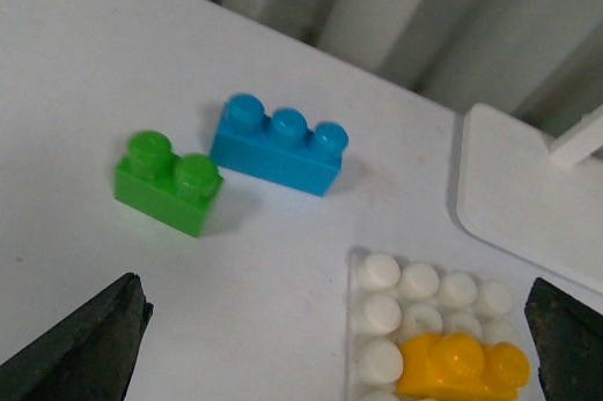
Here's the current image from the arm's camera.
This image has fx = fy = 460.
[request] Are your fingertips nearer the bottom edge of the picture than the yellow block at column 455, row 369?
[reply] no
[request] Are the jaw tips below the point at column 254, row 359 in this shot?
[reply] no
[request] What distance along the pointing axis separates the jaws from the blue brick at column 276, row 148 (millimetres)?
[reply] 225
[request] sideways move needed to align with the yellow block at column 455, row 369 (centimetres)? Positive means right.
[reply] +8.5
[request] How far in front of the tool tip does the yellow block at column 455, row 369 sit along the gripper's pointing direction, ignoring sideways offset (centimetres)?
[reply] 9.9
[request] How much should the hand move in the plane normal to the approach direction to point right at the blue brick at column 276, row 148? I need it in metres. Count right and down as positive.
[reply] [-0.017, +0.060]
